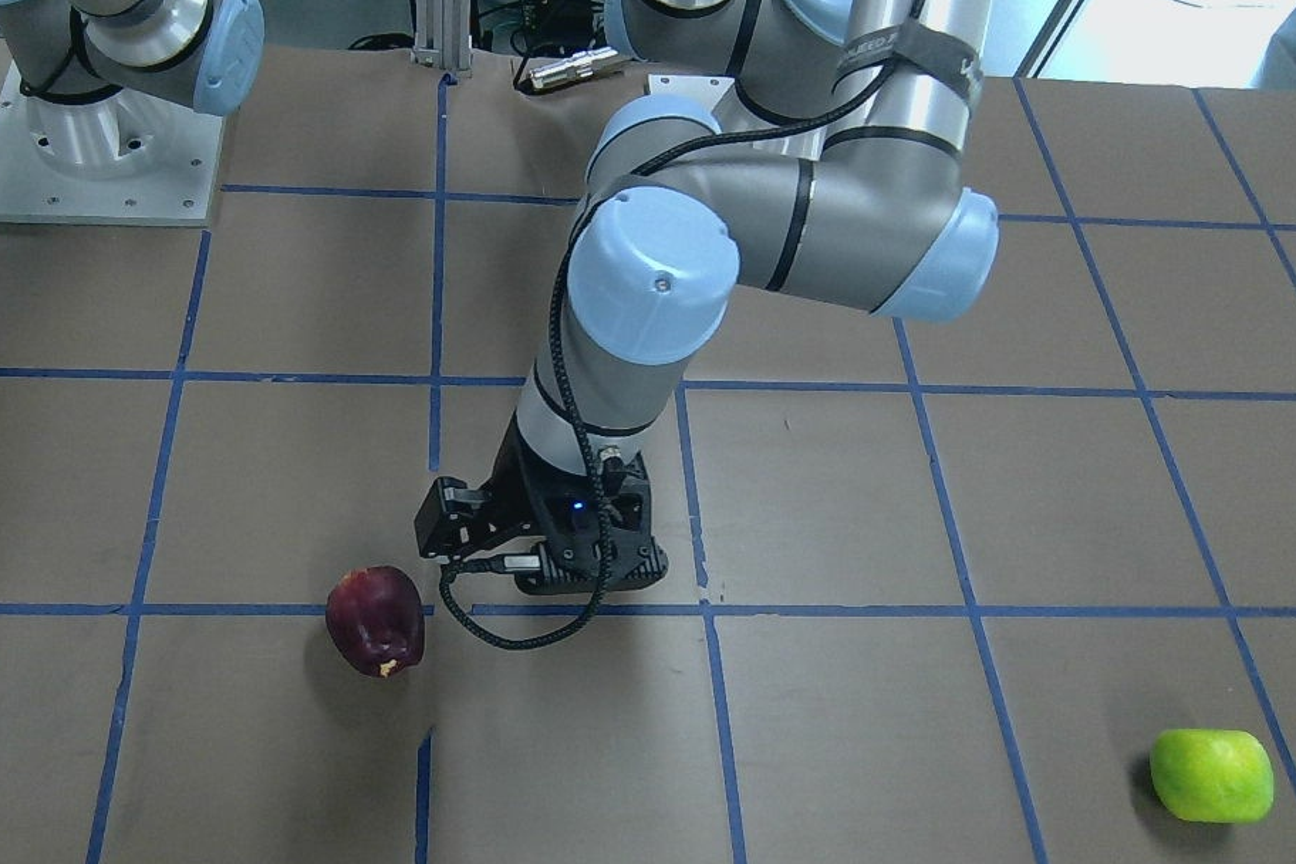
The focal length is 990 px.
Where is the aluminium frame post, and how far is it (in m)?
(442, 23), 1.145 m
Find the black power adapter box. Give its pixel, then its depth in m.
(562, 9), 2.242 m
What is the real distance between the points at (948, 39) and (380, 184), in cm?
69.3
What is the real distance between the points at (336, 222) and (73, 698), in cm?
54.6
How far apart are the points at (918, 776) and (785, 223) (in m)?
0.503
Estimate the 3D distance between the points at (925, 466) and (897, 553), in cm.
10.3
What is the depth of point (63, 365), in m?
0.957
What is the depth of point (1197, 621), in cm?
87.6
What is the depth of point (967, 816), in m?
0.787
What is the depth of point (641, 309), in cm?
45.4
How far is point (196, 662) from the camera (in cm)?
82.4
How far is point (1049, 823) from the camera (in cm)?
78.9
